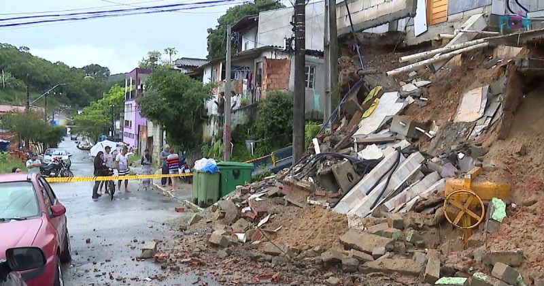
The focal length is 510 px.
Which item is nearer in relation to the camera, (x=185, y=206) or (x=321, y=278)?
(x=321, y=278)

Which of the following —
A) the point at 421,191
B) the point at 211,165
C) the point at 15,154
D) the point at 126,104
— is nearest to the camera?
the point at 421,191

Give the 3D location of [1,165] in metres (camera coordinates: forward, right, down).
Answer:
(27.73, -14.63, 1.19)

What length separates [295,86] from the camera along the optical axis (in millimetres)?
12961

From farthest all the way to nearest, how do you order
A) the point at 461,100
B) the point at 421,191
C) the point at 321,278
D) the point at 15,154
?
the point at 15,154 → the point at 461,100 → the point at 421,191 → the point at 321,278

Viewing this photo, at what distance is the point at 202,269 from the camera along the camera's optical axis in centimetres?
791

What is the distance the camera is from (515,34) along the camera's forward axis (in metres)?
8.65

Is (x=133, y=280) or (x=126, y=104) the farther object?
(x=126, y=104)

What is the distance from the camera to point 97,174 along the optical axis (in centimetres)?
1683

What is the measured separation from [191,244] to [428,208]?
426 centimetres

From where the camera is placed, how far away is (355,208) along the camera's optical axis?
9180 millimetres

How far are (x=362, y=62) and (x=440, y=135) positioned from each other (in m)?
5.77

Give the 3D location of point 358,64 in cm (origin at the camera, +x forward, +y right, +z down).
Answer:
(1602, 268, -245)

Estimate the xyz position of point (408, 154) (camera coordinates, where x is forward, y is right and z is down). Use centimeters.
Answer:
(992, 263, 23)

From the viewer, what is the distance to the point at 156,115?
1135 inches

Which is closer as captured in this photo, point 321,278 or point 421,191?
point 321,278

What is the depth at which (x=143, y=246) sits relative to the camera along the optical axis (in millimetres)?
8930

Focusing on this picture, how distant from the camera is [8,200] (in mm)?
6602

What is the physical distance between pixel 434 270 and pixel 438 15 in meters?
10.5

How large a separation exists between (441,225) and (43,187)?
19.4 feet

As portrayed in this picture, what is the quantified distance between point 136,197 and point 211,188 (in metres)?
4.35

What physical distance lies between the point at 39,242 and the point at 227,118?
586 inches

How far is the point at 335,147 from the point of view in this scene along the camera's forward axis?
1200 centimetres
